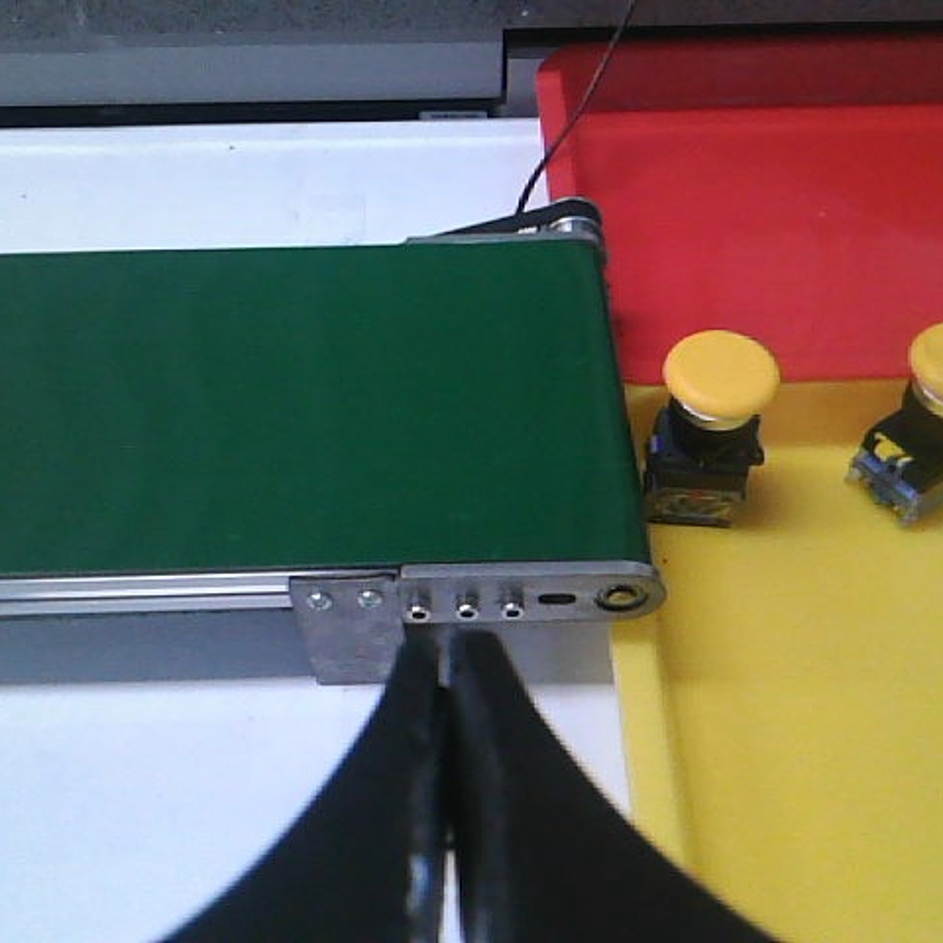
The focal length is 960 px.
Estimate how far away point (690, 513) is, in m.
0.370
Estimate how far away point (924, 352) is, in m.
0.331
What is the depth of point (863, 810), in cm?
30.9
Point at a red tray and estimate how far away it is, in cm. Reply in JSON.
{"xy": [818, 195], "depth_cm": 50.6}
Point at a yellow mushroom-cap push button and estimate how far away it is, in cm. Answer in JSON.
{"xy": [721, 378], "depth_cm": 32.4}
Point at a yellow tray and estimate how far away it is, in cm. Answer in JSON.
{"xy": [849, 686], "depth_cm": 33.5}
